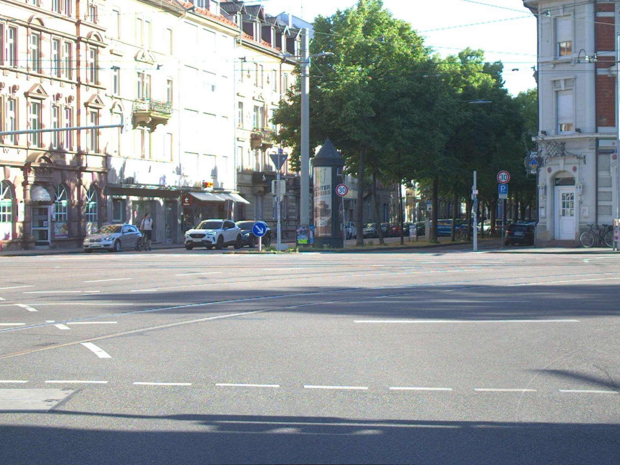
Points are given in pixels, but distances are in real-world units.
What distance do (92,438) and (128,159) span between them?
7010cm

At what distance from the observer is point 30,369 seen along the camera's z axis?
11708 mm

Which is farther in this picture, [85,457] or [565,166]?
[565,166]

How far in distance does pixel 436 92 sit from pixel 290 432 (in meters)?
63.1

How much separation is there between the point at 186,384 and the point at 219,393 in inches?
22.3

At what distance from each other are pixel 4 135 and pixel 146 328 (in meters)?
50.4

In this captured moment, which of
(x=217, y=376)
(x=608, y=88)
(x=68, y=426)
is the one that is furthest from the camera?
(x=608, y=88)

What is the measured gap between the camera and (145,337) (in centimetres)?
1471

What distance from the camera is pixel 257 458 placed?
25.9 ft

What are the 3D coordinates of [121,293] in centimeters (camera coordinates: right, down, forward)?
(-322, 103, 2265)

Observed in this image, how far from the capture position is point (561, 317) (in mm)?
17842

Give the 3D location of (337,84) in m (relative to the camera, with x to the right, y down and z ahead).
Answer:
(1.40, -7.45, 67.33)

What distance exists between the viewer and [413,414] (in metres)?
9.67

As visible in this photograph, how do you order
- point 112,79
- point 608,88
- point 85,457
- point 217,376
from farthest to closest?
point 112,79 → point 608,88 → point 217,376 → point 85,457

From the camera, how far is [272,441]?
28.0ft

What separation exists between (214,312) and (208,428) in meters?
9.33

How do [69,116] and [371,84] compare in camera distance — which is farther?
[69,116]

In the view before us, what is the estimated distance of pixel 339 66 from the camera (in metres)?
68.9

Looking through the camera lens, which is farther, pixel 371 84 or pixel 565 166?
pixel 371 84

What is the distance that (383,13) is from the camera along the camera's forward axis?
7010 centimetres

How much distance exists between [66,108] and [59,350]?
194 ft

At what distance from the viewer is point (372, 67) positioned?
71031 mm

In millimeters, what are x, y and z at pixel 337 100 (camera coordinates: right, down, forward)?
(1399, -6557, 66663)
